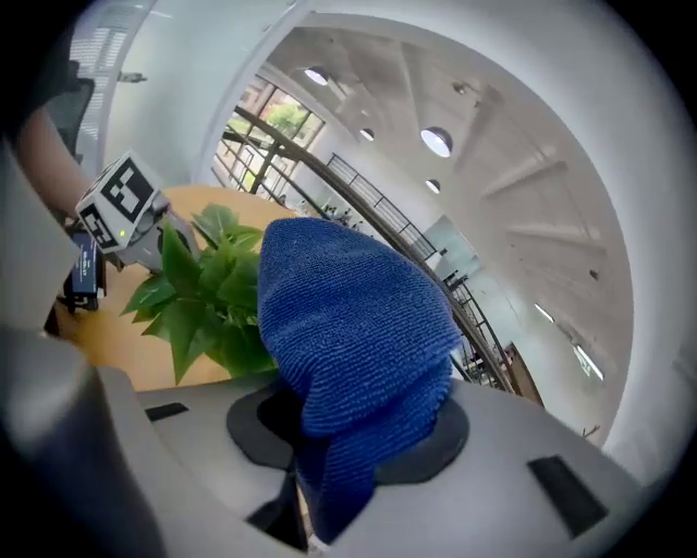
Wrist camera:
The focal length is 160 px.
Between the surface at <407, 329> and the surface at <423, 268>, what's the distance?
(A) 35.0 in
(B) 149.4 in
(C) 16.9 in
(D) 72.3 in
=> (A) 35.0 in
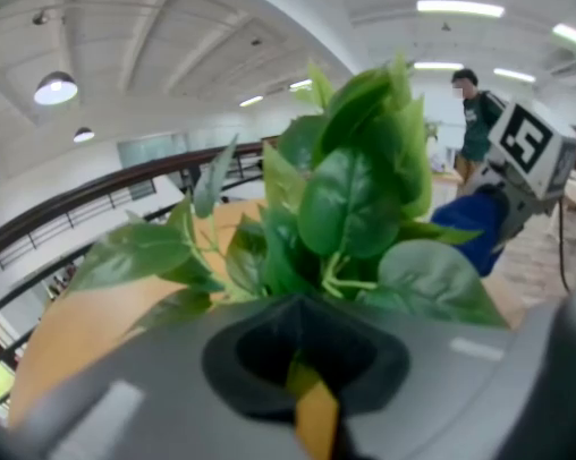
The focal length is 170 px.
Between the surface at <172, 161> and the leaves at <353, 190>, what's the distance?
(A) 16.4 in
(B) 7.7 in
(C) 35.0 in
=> (C) 35.0 in
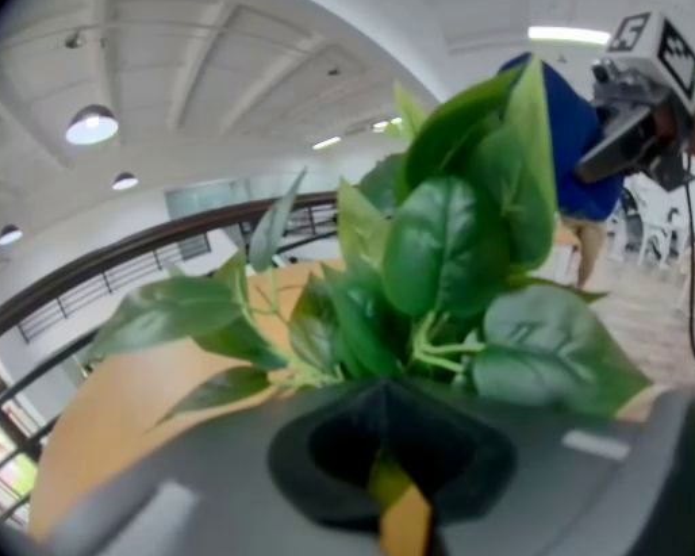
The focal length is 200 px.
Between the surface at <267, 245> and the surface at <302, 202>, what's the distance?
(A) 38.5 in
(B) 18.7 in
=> (A) 38.5 in
